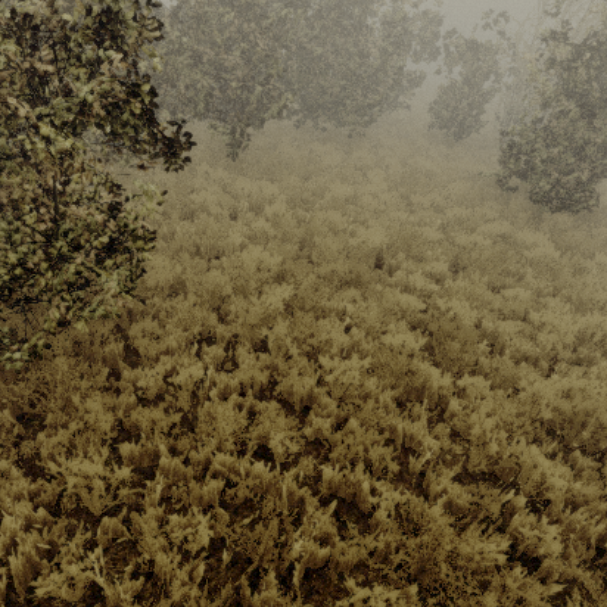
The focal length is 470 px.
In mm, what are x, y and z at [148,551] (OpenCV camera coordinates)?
(-1223, 1945, 3489)

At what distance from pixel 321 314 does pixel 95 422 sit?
3.76 m

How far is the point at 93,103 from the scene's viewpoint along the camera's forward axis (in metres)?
3.16

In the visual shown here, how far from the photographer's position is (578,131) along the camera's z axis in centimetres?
1174

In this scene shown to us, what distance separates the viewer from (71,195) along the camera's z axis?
4656mm

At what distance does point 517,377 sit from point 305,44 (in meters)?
11.9

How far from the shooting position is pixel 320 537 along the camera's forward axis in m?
3.90

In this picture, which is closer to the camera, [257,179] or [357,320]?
[357,320]

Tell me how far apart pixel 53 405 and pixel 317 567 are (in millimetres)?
2801

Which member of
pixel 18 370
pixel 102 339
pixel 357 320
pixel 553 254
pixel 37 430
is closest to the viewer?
pixel 18 370

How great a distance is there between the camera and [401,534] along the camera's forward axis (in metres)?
3.91

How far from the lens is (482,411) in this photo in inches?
199

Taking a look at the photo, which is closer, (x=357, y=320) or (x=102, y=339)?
(x=102, y=339)

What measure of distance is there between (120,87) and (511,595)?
15.3ft

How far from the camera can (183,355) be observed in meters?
5.42

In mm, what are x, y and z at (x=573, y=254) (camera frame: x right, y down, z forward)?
(5457, -981, 10497)

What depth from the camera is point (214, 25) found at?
11287 millimetres

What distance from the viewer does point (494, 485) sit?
5.05 meters

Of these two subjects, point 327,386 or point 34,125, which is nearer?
point 34,125

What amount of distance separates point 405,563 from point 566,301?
658 centimetres

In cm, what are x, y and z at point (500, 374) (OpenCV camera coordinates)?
(258, 97, 665)

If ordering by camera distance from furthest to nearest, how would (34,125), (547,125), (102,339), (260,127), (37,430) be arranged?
(260,127), (547,125), (102,339), (37,430), (34,125)

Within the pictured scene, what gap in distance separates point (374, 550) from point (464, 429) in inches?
76.2
